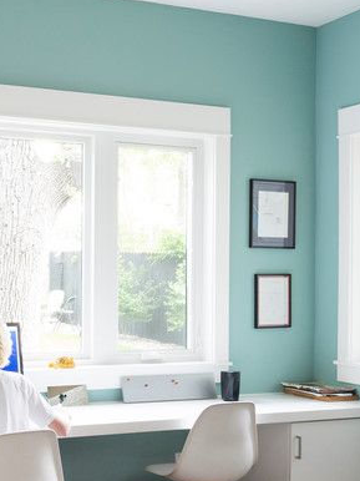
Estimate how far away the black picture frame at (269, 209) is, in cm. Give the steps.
Opposite edges: (272, 179), (272, 249)
Physical size ≈ 38.0 cm
Size in the image = 249 - 179 = 70 px
Focal length ≈ 830 px
Distance from the camera = focal length * physical size / size in the image = 830 * 38.0 / 70 = 450.6 cm
